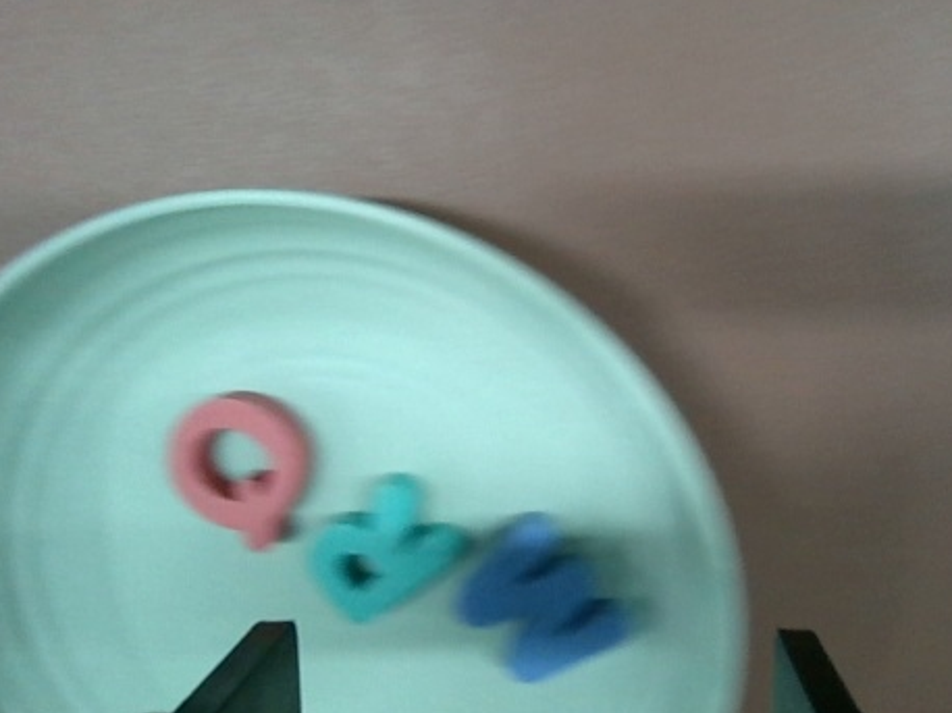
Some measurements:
Input: How far is the pale green plate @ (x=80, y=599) beyond where the jaws currently end, along the gripper axis? Tell me briefly.
Output: About 4.4 centimeters.
Input: lateral offset of the pale green plate from the end effector's fingertips. Tell me briefly.
Output: Estimate: 12.3 centimeters to the left.
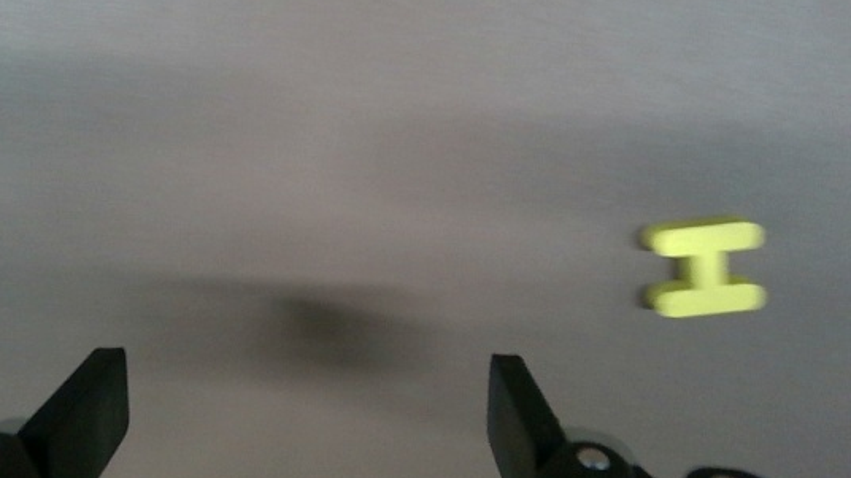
Input: How far is the yellow H-shaped letter beyond where the jaws currently end, along the gripper axis? Tell me briefly.
Output: About 3.3 centimeters.
Input: lateral offset of the yellow H-shaped letter from the end effector's fingertips. Tell me briefly.
Output: Estimate: 12.2 centimeters to the right.
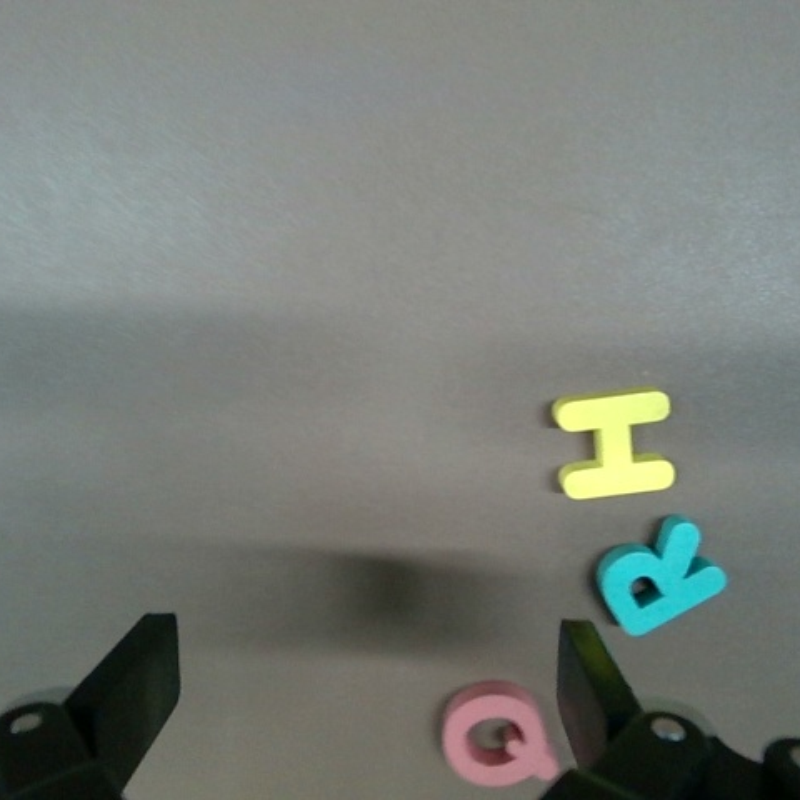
Input: How far is the yellow H-shaped letter beyond where the jaws currently end, along the gripper axis? Tell me briefly.
Output: About 2.6 centimeters.
Input: lateral offset of the yellow H-shaped letter from the end effector's fingertips. Tell me briefly.
Output: Estimate: 7.0 centimeters to the right.
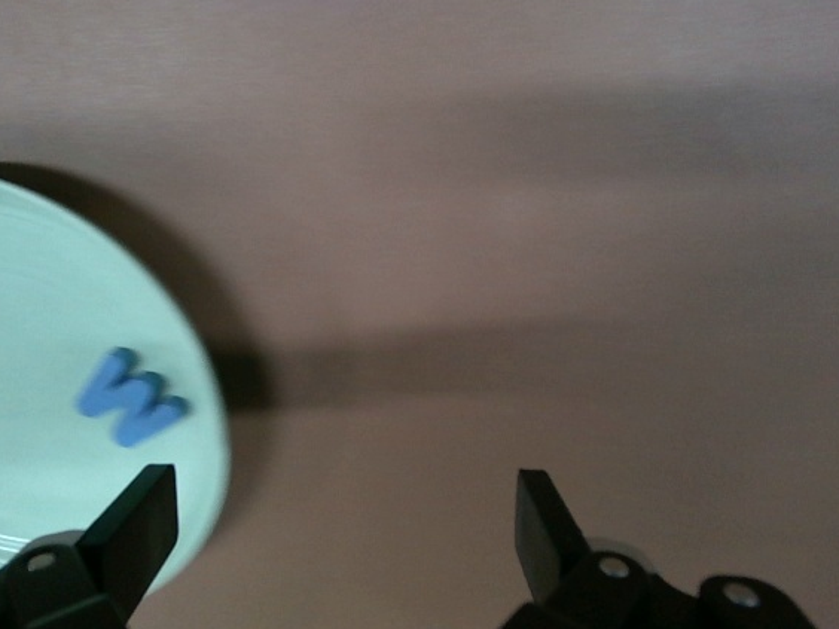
Input: How far is the pale green plate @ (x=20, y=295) beyond where the jaws currently end, along the gripper axis? Tell me briefly.
Output: About 7.0 centimeters.
Input: lateral offset of the pale green plate from the end effector's fingertips. Tell me briefly.
Output: Estimate: 13.6 centimeters to the left.
